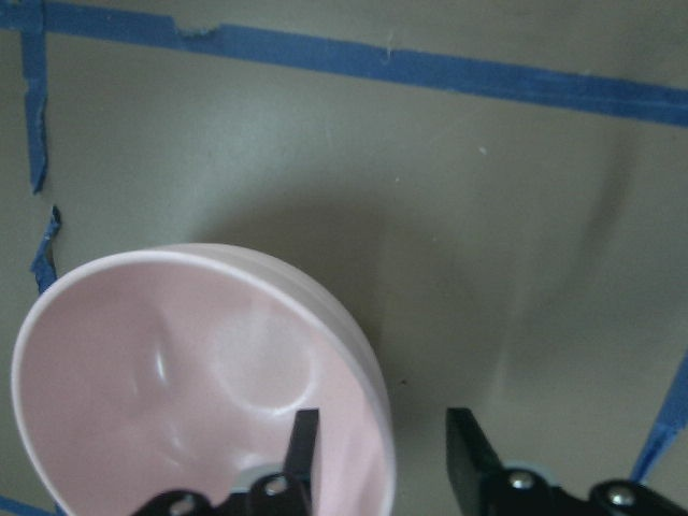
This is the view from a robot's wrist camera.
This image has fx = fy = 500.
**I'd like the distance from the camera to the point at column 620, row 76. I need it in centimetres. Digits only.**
14.1

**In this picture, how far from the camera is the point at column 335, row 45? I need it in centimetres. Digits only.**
15.4

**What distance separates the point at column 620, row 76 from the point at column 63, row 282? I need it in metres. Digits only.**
0.166

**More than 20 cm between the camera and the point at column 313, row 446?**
No

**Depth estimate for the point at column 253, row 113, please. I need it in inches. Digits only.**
6.5

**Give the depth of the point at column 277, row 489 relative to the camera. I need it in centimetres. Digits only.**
11.0

